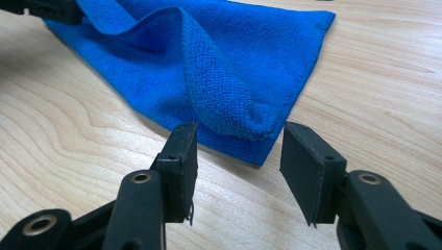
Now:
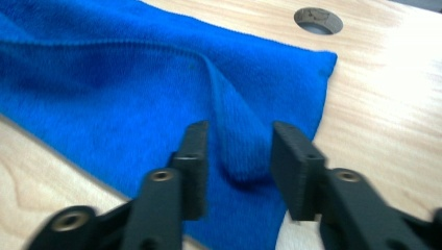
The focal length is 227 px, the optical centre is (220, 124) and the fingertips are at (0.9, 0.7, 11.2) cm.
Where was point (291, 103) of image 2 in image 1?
[291, 51]
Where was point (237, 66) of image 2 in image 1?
[246, 24]
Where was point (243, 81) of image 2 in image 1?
[251, 36]
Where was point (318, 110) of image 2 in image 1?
[314, 56]
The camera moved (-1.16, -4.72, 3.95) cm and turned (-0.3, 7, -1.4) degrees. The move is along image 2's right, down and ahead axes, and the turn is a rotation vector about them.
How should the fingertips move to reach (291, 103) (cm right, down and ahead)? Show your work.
Match in image 1: (291, 51)
Lens distortion: small
Corrected for the turn = (291, 51) rotated by (0.3, -7, 1.4) degrees = (263, 53)
Disparity in y = 53 - 103 = -50 px
Pixels from centre = 53 - 124 = -71 px
Depth = (focal length * move down - pixels from centre * move ahead) / disparity = (227 * (-4.72) - (-71) * 3.95) / (-50) = (-1071.44 - (-280.45)) / (-50) = -790.99 / (-50) = 15.8 cm
Right of the camera = (x - centre x) * depth / focal length = (291 - 220) * 15.8 / 227 = 4.9 cm
Down from the camera = (y - centre y) * depth / focal length = (103 - 124) * 15.8 / 227 = -1.5 cm
Offset = (right, down, depth) - fingertips = (4.9, -1.5, 15.8) - (0.9, 0.7, 11.2) = (4.0, -2.2, 4.6) cm
Is that point where the fingertips would close? no
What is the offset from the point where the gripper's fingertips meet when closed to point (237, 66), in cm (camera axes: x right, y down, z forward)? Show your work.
Match in image 1: (246, 24)
Lens distortion: small
Corrected for the turn = (246, 24) rotated by (0.3, -7, 1.4) degrees = (221, 24)
Disparity in y = 24 - 66 = -42 px
Pixels from centre = 24 - 124 = -100 px
Depth = (focal length * move down - pixels from centre * move ahead) / disparity = (227 * (-4.72) - (-100) * 3.95) / (-42) = (-1071.44 - (-395)) / (-42) = -676.44 / (-42) = 16.1 cm
Right of the camera = (x - centre x) * depth / focal length = (237 - 220) * 16.1 / 227 = 1.2 cm
Down from the camera = (y - centre y) * depth / focal length = (66 - 124) * 16.1 / 227 = -4.1 cm
Offset = (right, down, depth) - fingertips = (1.2, -4.1, 16.1) - (0.9, 0.7, 11.2) = (0.3, -4.8, 4.9) cm
Is that point where the fingertips would close? no
